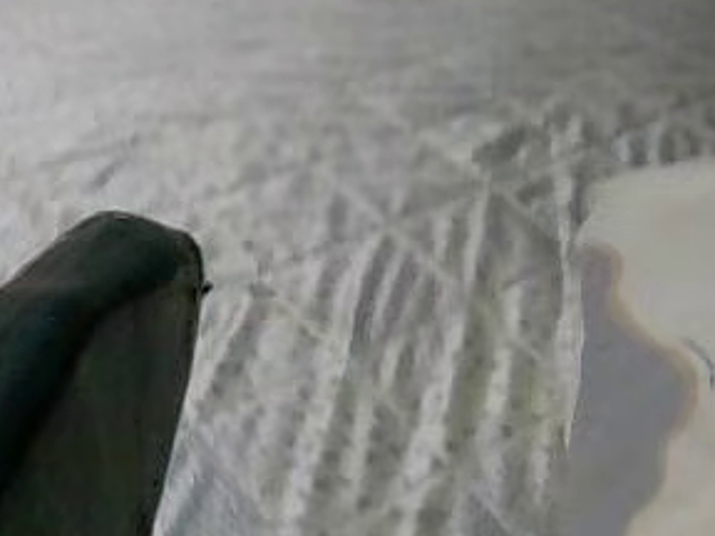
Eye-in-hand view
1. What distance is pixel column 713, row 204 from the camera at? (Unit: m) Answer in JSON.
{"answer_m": 0.51}
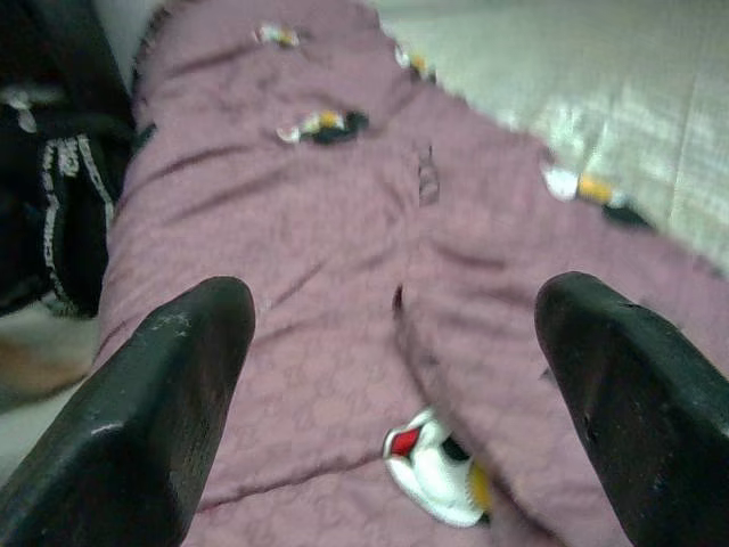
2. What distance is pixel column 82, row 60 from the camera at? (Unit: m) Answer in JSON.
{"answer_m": 0.90}
